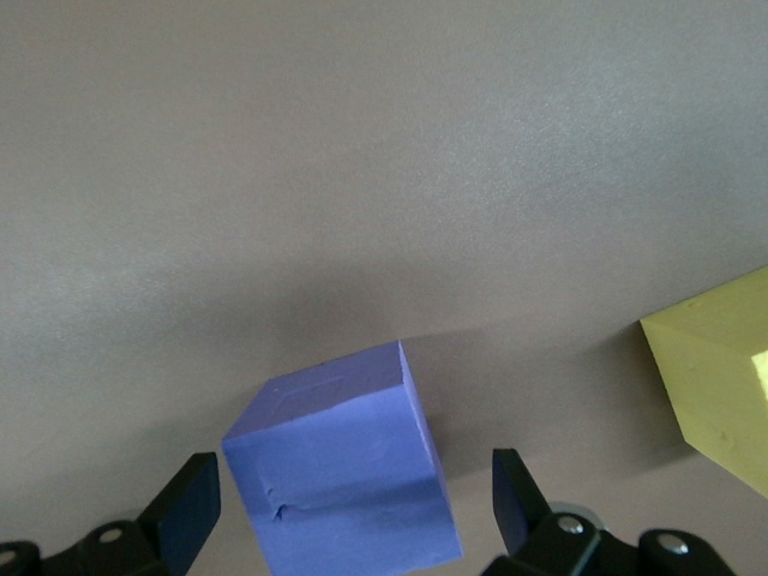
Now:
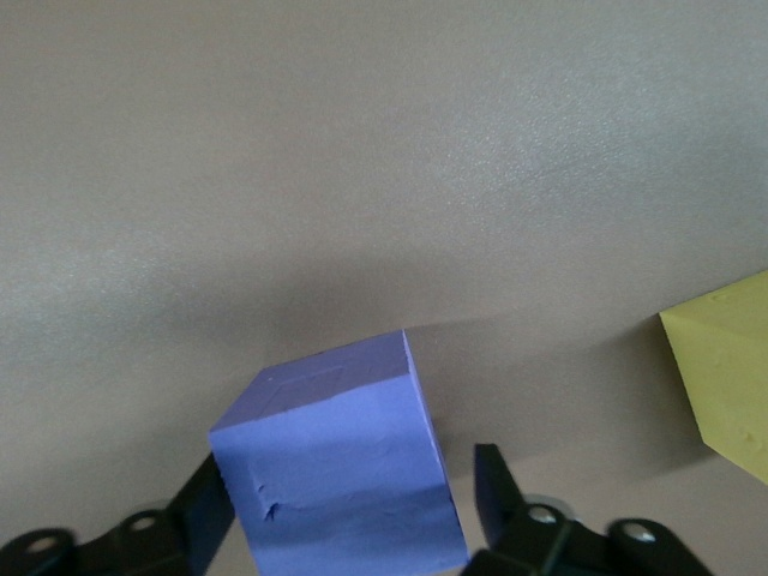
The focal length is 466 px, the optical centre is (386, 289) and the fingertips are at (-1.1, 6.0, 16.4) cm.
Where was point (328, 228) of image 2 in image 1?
[327, 247]
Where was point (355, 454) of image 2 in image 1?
[355, 459]
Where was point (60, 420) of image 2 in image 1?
[79, 431]
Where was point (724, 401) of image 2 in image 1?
[700, 402]
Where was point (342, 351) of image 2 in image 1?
[342, 361]
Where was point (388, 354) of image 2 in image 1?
[384, 365]
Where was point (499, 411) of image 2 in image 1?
[491, 414]
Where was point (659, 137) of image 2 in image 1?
[635, 156]
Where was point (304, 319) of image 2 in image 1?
[306, 333]
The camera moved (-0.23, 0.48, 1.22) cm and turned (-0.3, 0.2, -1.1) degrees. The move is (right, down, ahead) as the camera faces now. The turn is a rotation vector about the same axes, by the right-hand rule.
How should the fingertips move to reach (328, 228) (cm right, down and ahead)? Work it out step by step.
In image 1: (327, 247)
Lens distortion: small
Corrected for the turn = (327, 247) rotated by (0.3, -0.2, 1.1) degrees = (326, 243)
Shift in y = 243 - 228 = 15 px
Pixels from centre = 243 - 289 = -46 px
Depth = (focal length * move down - pixels from centre * move ahead) / shift = (466 * 0.48 - (-46) * 1.22) / 15 = (223.68 - (-56.12)) / 15 = 279.8 / 15 = 18.7 cm
Right of the camera = (x - centre x) * depth / focal length = (328 - 386) * 18.7 / 466 = -2.3 cm
Down from the camera = (y - centre y) * depth / focal length = (228 - 289) * 18.7 / 466 = -2.4 cm
Offset = (right, down, depth) - fingertips = (-2.3, -2.4, 18.7) - (-1.1, 6.0, 16.4) = (-1.2, -8.4, 2.3) cm
Between the fingers? no
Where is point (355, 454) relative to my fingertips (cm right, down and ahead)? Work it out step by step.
In image 1: (355, 459)
Lens distortion: small
Corrected for the turn = (355, 459) rotated by (0.3, -0.2, 1.1) degrees = (350, 456)
Shift in x = 350 - 355 = -5 px, too small to triangulate
Depth: about 12.9 cm
Right of the camera = (x - centre x) * depth / focal length = (355 - 386) * 12.9 / 466 = -0.9 cm
Down from the camera = (y - centre y) * depth / focal length = (454 - 289) * 12.9 / 466 = 4.6 cm
Offset = (right, down, depth) - fingertips = (-0.9, 4.6, 12.9) - (-1.1, 6.0, 16.4) = (0.2, -1.4, -3.5) cm
Between the fingers? maybe
